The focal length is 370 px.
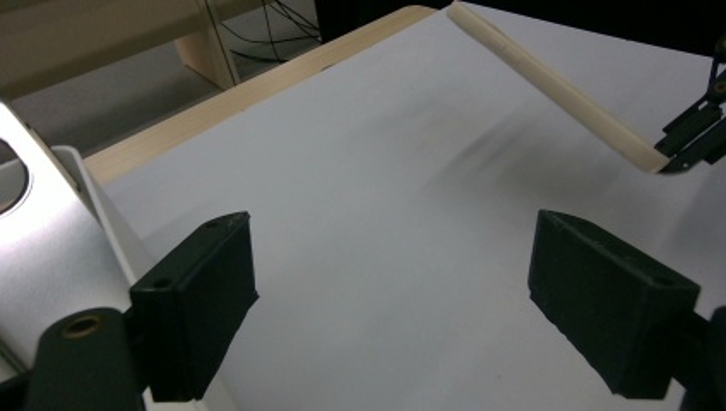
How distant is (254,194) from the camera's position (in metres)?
0.323

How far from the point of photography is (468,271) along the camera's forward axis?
10.07 inches

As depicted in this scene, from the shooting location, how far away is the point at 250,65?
6.146ft

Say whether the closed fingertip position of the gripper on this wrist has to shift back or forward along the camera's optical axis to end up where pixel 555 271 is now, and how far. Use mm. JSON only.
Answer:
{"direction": "back", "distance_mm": 23}

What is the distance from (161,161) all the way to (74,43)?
1.300 m

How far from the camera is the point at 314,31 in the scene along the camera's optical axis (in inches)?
77.28

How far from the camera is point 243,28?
214.8 centimetres

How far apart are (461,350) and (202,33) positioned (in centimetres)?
176.4

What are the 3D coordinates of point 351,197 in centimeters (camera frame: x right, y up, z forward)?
(-0.9, 0.7, 31.3)

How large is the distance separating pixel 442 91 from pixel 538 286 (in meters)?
0.349

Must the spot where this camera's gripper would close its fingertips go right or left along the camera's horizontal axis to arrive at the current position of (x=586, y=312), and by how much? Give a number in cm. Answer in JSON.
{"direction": "right", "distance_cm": 3.9}

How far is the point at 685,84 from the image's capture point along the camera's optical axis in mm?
374

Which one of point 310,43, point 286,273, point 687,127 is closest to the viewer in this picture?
point 687,127

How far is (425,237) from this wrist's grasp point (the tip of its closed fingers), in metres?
0.170

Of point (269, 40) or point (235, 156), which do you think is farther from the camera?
point (269, 40)

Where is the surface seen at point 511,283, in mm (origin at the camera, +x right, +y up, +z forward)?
(99, -52, 247)

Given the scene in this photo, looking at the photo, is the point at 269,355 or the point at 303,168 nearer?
the point at 269,355

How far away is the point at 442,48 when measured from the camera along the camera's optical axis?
0.479 meters

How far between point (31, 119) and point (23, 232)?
2104mm

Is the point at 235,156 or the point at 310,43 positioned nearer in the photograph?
the point at 235,156

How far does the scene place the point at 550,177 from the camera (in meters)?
0.311

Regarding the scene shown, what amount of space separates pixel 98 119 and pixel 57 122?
0.639 feet

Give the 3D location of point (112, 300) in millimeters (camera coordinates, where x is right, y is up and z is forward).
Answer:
(-155, -59, 228)

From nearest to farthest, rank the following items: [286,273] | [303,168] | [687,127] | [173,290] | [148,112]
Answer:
[173,290]
[687,127]
[286,273]
[303,168]
[148,112]

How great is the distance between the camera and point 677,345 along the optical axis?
0.216 feet

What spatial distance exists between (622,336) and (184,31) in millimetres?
1750

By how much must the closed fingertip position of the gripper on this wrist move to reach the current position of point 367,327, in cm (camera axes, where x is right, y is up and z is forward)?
(-0.7, -6.9, 12.0)
